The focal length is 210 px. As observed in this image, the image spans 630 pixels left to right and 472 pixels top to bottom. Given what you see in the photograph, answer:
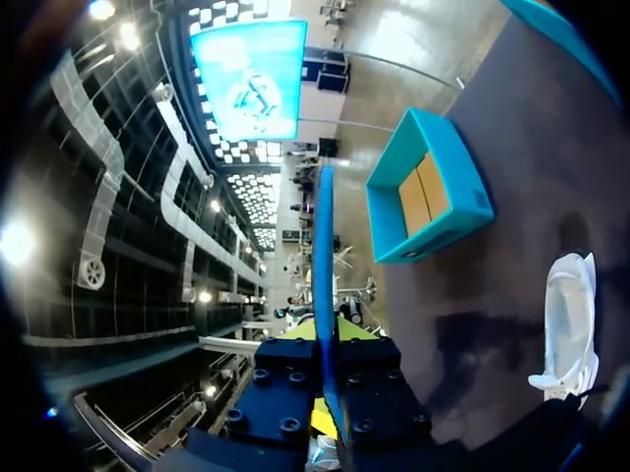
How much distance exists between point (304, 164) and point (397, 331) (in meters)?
6.956

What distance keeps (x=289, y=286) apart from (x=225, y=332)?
2997mm

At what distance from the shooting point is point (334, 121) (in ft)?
4.724

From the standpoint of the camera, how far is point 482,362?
0.309m

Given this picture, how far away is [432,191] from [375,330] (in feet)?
8.892

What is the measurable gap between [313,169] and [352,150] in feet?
10.713

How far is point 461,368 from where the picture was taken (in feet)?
1.214

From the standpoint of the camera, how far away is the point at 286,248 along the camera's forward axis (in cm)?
708.6

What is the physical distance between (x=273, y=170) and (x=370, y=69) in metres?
5.071

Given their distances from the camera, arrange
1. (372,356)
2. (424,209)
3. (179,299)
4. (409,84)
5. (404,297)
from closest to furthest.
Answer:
1. (372,356)
2. (424,209)
3. (404,297)
4. (409,84)
5. (179,299)

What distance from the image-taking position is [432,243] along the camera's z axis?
46.4 centimetres

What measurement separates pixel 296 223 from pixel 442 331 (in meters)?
6.969

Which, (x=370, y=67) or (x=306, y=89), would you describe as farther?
(x=306, y=89)

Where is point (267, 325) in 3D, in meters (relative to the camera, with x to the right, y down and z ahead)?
(-2.216, 3.028, 6.809)

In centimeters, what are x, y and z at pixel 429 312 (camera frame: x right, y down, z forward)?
(30.3, 21.2, 54.8)

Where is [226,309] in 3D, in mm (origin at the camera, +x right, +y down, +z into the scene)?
(-3929, 2598, 7016)

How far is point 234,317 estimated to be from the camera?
7139mm

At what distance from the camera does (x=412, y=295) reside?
0.650 meters

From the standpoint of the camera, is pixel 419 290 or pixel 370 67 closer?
pixel 419 290

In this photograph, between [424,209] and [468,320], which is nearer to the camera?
[468,320]

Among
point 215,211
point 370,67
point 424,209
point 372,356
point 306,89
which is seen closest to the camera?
point 372,356

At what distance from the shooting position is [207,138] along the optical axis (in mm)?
5503

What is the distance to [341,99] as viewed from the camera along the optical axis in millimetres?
4516
